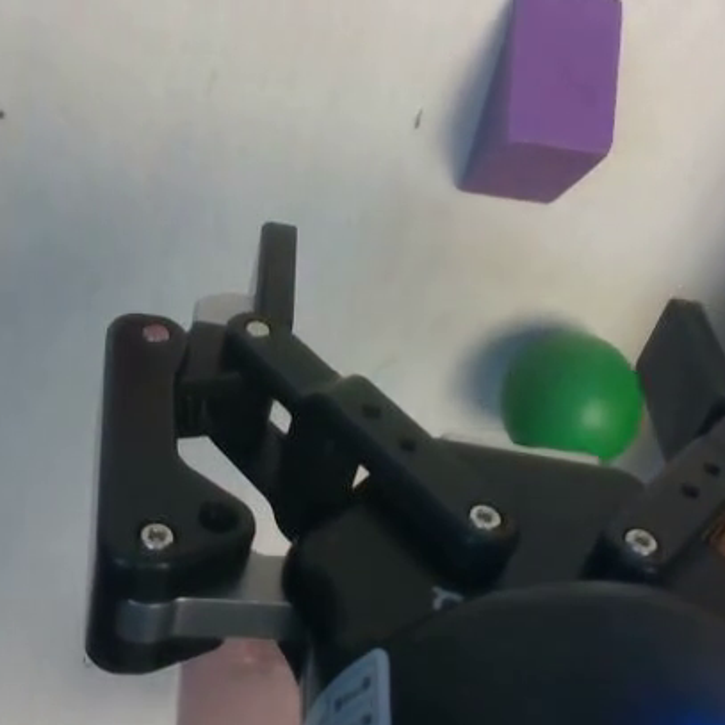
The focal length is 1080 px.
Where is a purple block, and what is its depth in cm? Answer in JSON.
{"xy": [545, 132], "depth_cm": 27.9}
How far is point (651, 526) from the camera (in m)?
0.142
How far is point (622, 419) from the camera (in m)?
0.328
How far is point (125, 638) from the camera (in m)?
0.146
